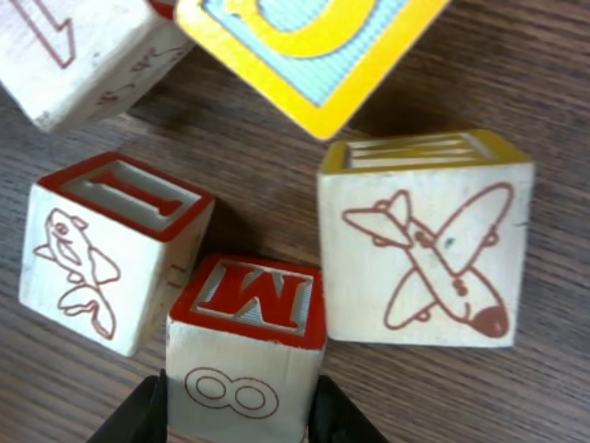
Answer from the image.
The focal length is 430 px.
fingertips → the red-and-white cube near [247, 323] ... 21 mm
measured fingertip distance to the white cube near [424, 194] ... 59 mm
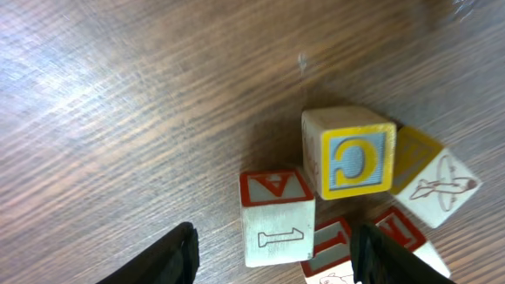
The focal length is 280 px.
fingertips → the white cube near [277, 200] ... 17 mm
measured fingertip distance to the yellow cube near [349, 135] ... 44 mm
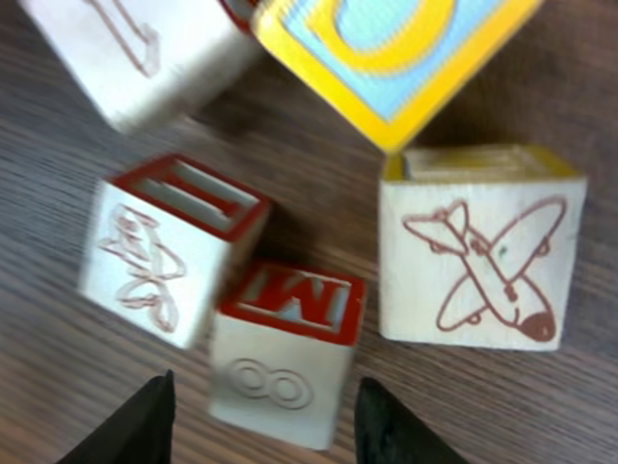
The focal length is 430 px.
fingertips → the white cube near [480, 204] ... 59 mm
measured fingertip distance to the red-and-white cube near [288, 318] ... 19 mm
